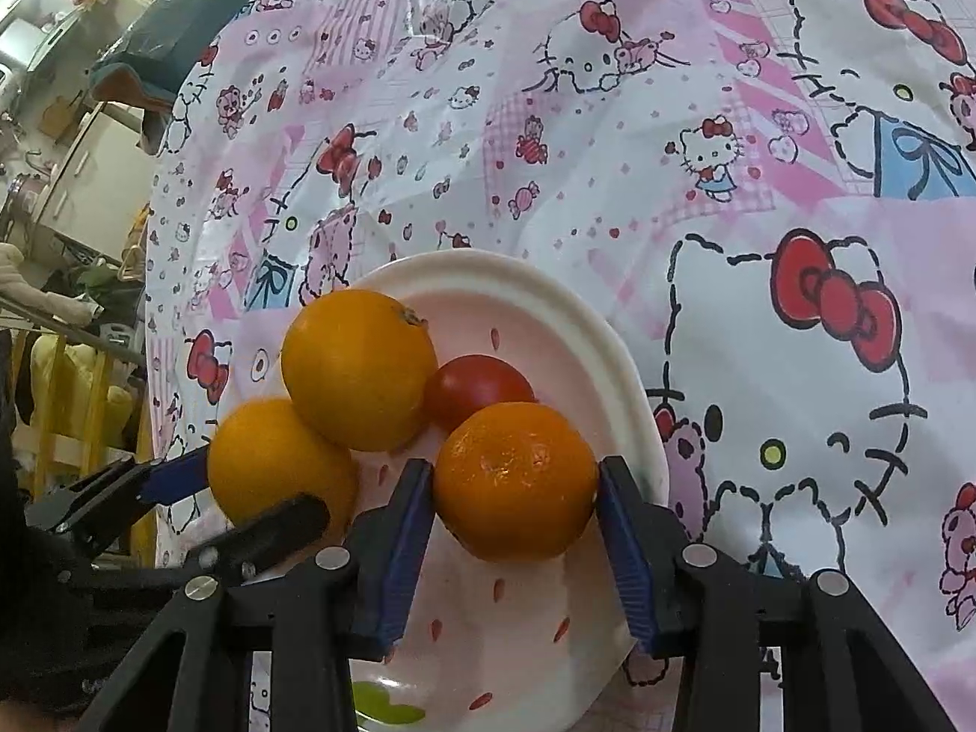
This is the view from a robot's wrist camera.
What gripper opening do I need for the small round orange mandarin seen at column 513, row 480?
That'd be about 4.0cm.
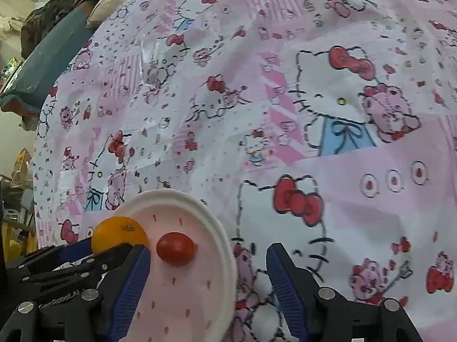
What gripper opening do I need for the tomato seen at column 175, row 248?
That'd be about 3.8cm.
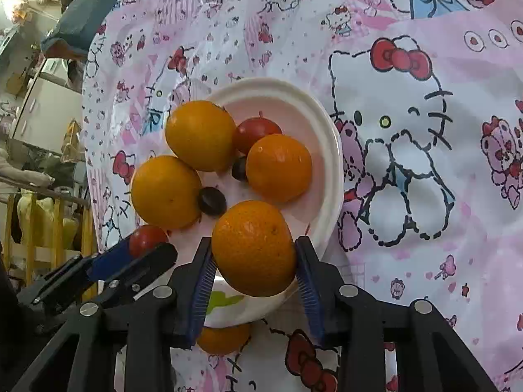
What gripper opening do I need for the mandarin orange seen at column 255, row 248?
That'd be about 3.4cm.
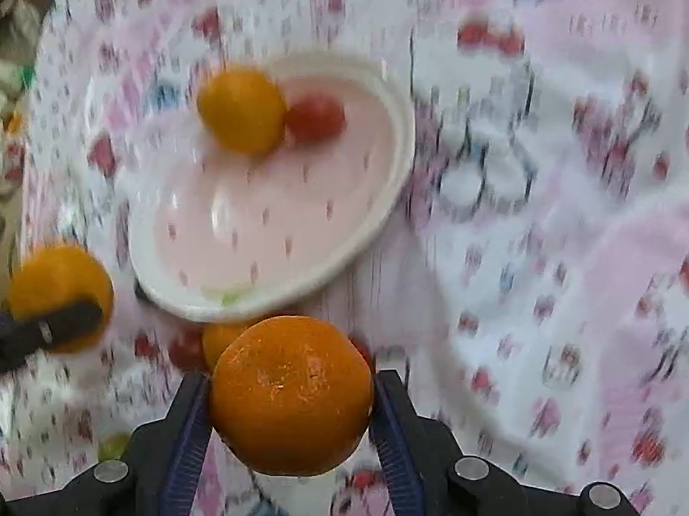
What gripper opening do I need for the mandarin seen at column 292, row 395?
That'd be about 4.0cm.
